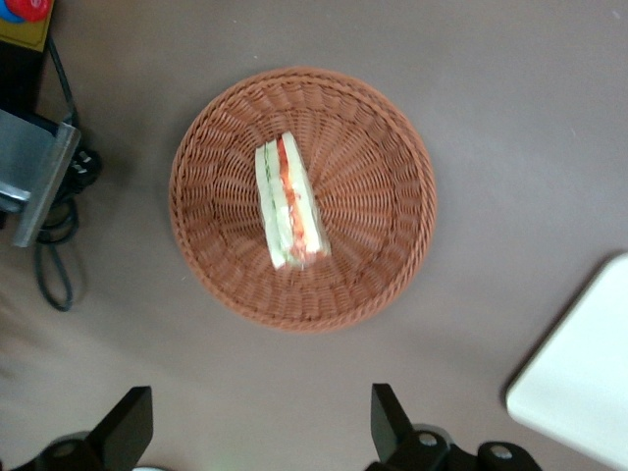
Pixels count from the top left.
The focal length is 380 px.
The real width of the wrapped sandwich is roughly 2.1 in.
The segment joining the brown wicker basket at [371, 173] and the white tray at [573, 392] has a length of 16.3 in.
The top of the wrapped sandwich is 5.1 in above the tabletop.
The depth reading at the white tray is 20.5 in.
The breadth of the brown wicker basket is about 11.5 in.
